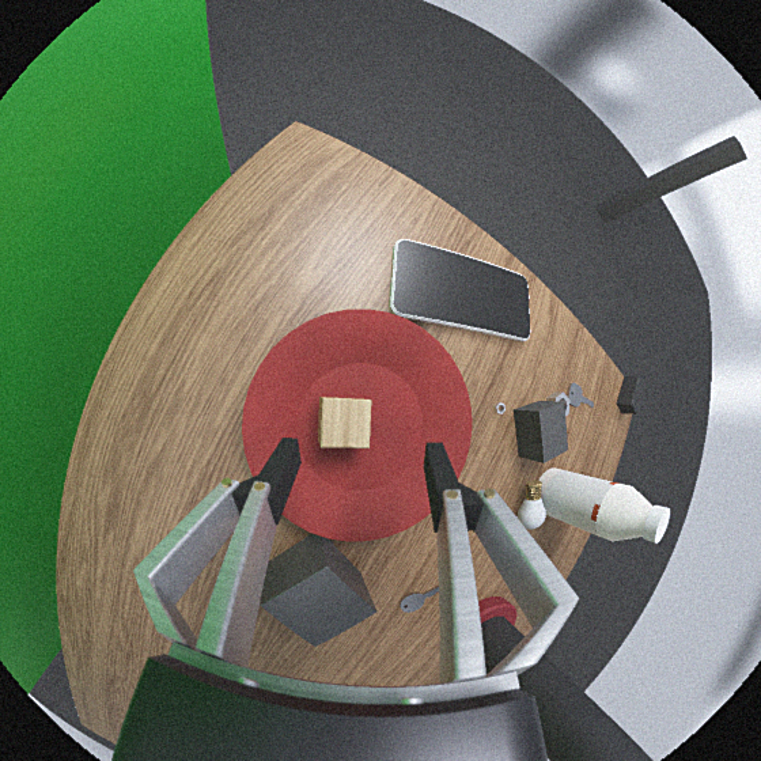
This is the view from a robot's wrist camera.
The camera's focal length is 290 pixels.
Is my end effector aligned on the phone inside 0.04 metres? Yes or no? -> no
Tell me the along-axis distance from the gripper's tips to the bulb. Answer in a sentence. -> Along where the gripper points, the separation between its tips and the bulb is 0.060 metres.
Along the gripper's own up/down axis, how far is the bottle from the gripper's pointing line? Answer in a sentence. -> In the wrist camera image, the vertical offset of the bottle from the gripper's pointing line is 0.083 metres down.
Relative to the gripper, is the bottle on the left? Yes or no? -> no
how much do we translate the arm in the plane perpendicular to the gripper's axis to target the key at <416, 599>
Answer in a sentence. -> The in-plane displacement between the gripper axis and the key at <416, 599> amounts to 0.044 metres to the right and 0.190 metres down.
